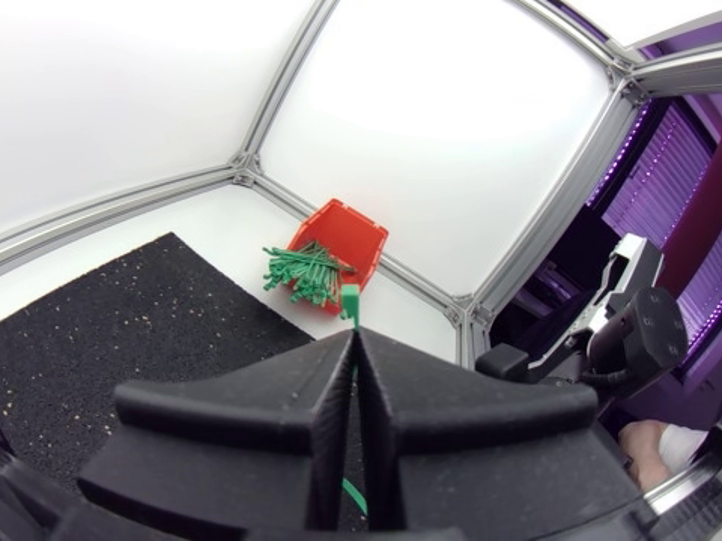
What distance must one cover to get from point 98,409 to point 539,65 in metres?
0.973

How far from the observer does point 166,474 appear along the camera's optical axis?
2.9cm

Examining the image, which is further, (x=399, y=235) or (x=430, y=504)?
(x=399, y=235)

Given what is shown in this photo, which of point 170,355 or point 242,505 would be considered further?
point 170,355

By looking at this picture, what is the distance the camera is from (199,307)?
1.465 feet

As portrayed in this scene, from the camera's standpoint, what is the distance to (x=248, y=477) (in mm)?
32

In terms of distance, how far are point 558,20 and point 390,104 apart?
18.38 inches

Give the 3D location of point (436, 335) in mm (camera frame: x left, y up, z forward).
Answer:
(-171, -149, 747)

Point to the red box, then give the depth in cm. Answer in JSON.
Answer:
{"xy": [343, 238], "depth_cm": 73.9}

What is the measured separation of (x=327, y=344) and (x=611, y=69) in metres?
0.868

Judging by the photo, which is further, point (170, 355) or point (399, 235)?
point (399, 235)

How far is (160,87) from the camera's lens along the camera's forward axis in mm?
435

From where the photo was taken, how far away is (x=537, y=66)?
1.962 ft

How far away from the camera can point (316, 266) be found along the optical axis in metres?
0.585

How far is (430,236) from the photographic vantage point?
82.2 centimetres

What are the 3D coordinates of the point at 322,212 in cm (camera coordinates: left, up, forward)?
(7.3, 11.0, 64.1)

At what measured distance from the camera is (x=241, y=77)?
61.8 cm

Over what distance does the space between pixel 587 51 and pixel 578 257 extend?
4.484ft
